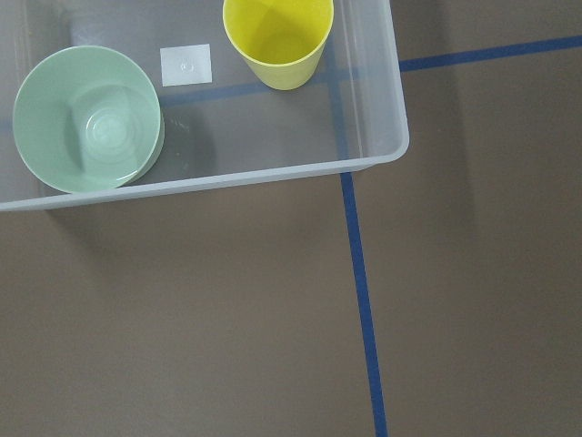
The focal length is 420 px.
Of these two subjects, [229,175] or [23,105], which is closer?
[229,175]

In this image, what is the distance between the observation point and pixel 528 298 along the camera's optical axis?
0.359m

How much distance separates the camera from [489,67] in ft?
1.200

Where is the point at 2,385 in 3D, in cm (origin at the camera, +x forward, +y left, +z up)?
(37.3, 25.7, -14.6)

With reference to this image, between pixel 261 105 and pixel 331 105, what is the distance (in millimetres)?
61

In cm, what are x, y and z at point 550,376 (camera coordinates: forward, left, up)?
(35.7, -22.0, -13.2)

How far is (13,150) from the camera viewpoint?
36.1 centimetres

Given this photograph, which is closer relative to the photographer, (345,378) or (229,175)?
(229,175)

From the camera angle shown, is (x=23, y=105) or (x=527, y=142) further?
(x=527, y=142)

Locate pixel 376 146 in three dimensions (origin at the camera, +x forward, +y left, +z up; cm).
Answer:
(33.5, -6.8, 5.9)

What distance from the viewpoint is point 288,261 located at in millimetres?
367

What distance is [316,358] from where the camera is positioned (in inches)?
14.35

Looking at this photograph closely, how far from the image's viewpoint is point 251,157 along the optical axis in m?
0.371

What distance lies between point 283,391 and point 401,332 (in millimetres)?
114

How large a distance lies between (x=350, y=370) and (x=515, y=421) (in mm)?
145

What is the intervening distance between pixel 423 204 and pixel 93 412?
34.1 cm

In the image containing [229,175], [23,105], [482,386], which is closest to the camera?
[229,175]

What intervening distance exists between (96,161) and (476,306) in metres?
0.353

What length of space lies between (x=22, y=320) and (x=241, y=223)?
213 mm

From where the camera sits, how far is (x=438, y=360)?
1.184ft

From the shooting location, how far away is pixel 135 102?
374 millimetres

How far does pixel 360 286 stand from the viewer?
0.365 meters

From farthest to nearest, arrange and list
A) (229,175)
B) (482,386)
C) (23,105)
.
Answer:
(482,386)
(23,105)
(229,175)
